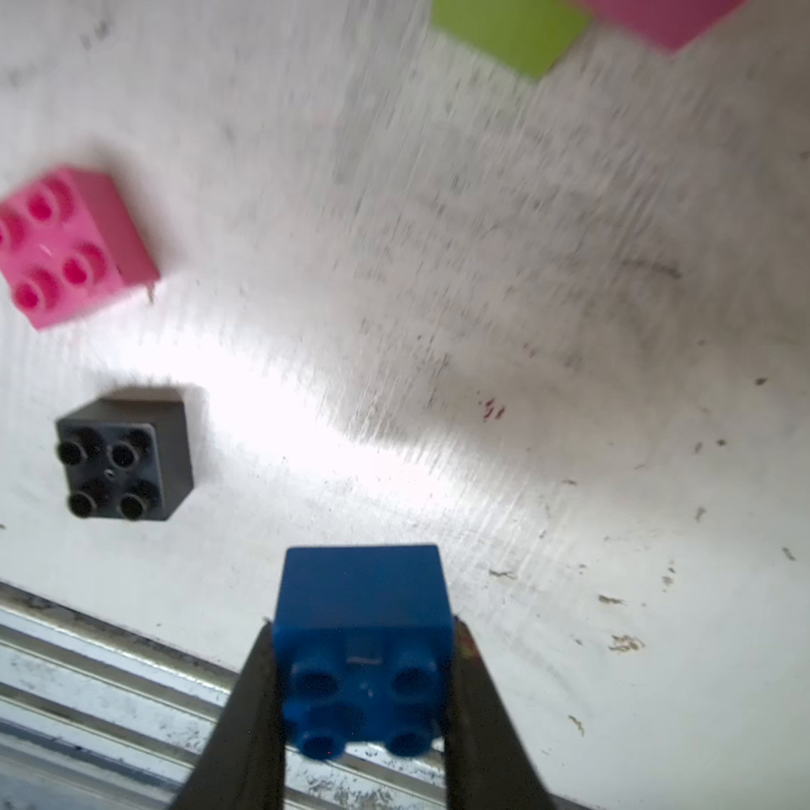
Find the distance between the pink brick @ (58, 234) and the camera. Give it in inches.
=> The pink brick @ (58, 234) sits about 4.8 in away.
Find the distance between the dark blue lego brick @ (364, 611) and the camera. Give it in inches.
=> The dark blue lego brick @ (364, 611) sits about 3.5 in away.
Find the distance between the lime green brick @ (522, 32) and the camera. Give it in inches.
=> The lime green brick @ (522, 32) sits about 4.5 in away.
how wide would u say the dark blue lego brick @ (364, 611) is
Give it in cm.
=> It's about 3.3 cm across.
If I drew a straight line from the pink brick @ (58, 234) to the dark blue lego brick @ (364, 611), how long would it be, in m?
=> approx 0.119 m
